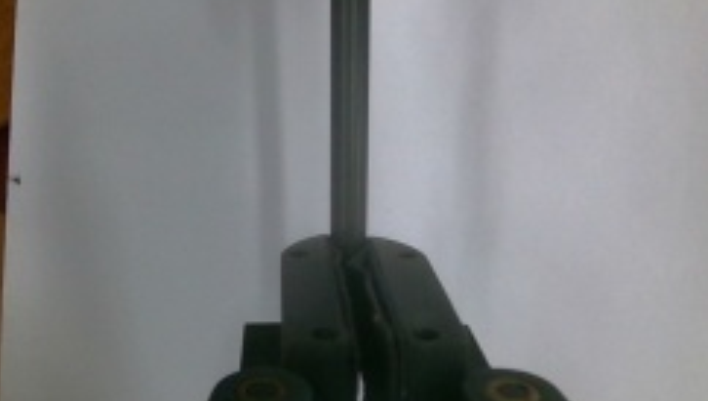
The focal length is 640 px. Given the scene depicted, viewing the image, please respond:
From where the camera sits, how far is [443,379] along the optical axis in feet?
0.234

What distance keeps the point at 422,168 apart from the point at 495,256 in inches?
1.07

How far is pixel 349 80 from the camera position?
3.46 inches

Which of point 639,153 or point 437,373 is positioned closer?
point 437,373

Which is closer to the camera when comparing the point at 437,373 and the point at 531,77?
the point at 437,373

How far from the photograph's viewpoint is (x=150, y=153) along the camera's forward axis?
15.1cm

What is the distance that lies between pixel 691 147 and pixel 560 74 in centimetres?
3.5

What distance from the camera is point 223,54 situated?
0.503ft

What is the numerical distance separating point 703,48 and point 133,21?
0.135 metres

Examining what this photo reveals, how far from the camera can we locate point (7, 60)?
0.204 m

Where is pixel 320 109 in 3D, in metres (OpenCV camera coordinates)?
(-0.008, -0.021, 0.154)

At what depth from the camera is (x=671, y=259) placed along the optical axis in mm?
157

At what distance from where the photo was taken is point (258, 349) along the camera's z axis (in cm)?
7.9

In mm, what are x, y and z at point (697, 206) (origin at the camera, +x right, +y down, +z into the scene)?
(81, 2, 159)

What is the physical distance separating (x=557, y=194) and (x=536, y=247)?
0.53 inches

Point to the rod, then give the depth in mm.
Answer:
(346, 106), 89 mm

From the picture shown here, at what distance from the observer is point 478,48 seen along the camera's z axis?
0.516 feet
